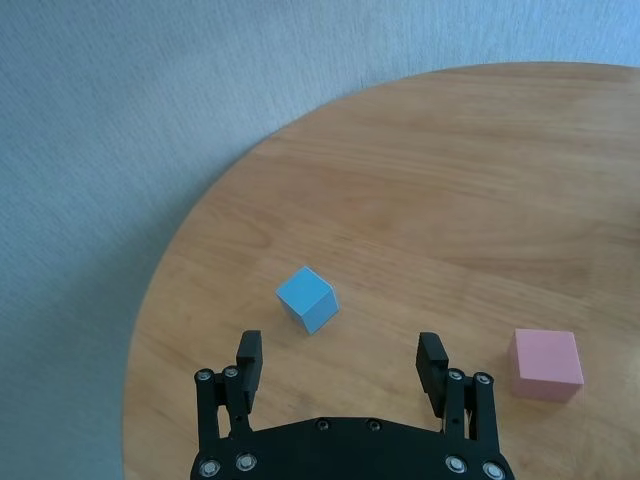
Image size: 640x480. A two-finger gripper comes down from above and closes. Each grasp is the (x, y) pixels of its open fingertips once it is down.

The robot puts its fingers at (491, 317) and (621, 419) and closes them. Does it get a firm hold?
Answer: Yes

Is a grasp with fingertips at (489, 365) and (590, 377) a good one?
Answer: Yes

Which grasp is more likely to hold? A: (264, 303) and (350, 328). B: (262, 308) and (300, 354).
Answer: A

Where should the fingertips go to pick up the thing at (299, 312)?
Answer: [[283, 330], [336, 284]]

